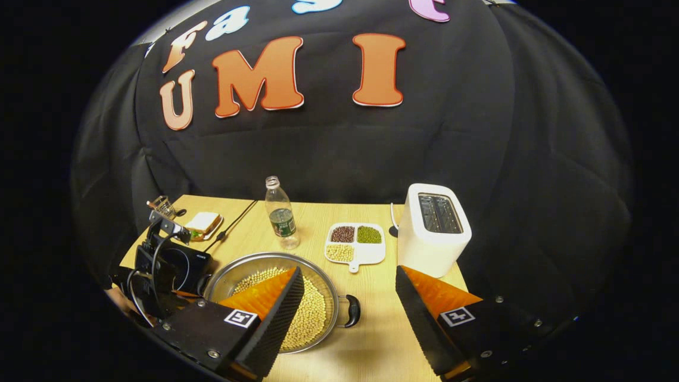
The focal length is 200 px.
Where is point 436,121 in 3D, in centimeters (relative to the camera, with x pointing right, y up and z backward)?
(31.2, 26.3, -54.9)

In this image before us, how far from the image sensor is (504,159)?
1.773ft

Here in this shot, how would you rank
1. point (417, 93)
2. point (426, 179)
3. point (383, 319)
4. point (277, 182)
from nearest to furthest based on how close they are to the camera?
1. point (383, 319)
2. point (277, 182)
3. point (417, 93)
4. point (426, 179)

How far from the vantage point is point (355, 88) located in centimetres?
52.6

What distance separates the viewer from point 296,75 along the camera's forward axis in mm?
507

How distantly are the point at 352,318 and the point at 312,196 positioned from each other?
552mm

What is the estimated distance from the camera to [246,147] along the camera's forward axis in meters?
0.670

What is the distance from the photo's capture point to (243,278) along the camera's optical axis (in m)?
0.351

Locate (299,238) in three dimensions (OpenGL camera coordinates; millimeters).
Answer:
(-112, -149, -534)

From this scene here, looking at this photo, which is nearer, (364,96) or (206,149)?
(364,96)

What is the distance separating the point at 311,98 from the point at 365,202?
0.474 meters

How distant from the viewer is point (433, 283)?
0.102 metres

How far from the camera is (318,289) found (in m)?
0.347

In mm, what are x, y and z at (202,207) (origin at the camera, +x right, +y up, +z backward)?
(-603, -72, -705)

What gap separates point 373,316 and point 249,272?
0.922ft

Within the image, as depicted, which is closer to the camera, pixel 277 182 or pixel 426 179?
pixel 277 182

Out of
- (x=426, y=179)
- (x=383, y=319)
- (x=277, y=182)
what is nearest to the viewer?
(x=383, y=319)

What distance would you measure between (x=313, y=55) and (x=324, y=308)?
2.441 ft

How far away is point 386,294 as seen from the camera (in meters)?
0.346

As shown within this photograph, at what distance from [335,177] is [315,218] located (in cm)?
18.9

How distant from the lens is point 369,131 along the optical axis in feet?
1.965

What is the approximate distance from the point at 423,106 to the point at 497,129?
0.994 feet

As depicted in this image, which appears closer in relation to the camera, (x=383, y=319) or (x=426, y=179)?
(x=383, y=319)
